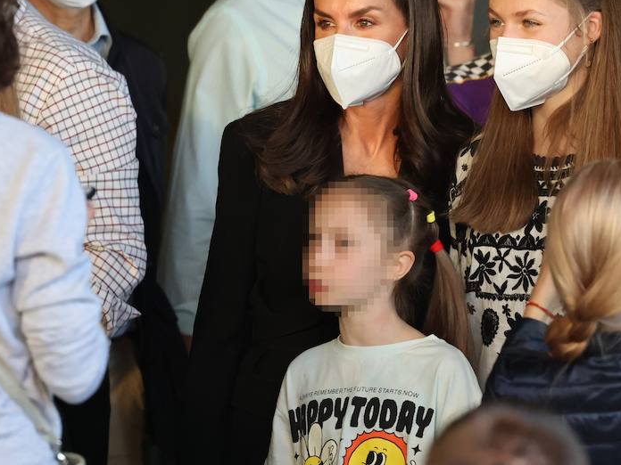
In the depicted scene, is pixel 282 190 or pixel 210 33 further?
pixel 210 33

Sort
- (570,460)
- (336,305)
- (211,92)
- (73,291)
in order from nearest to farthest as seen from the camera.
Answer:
(570,460)
(73,291)
(336,305)
(211,92)

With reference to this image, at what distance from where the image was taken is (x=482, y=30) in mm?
12628

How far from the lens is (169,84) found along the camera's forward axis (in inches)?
500

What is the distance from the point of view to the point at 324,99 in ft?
23.3

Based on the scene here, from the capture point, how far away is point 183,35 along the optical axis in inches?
485

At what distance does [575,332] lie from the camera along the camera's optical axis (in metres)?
5.26

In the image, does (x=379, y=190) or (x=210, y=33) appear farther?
(x=210, y=33)

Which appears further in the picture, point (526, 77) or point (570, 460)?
point (526, 77)

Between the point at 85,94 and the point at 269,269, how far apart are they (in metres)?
0.57

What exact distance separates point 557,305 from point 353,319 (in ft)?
2.36

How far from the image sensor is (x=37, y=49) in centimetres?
669

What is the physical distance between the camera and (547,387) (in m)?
5.23

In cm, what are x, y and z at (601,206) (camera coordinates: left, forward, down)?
(-48, 521, -4)

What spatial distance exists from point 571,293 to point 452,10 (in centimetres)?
474

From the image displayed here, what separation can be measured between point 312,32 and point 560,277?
1.94 metres

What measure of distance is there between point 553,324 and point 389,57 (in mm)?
1721

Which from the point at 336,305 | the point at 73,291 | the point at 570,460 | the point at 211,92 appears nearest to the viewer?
the point at 570,460

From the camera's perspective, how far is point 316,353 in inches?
253

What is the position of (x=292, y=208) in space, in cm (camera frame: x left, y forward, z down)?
(4, 684, -5)

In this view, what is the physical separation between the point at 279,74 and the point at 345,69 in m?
2.22

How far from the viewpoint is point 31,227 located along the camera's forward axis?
4738 millimetres

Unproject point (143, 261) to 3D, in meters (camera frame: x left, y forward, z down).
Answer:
(0.36, 6.77, 0.06)
